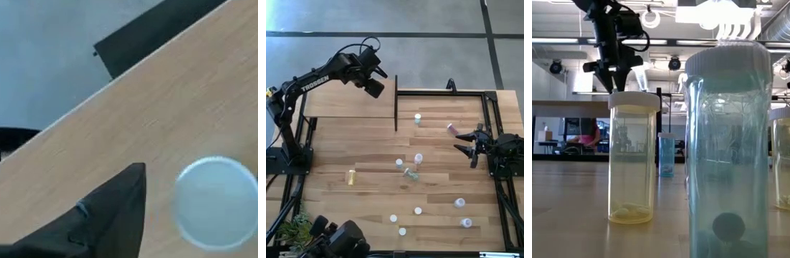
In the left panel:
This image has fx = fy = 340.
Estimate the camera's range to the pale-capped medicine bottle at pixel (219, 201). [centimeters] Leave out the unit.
9.0
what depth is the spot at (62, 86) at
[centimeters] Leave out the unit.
123.7
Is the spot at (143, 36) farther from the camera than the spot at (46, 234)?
Yes
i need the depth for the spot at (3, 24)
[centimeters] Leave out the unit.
133.5
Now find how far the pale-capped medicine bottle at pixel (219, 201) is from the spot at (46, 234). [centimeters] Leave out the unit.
4.7
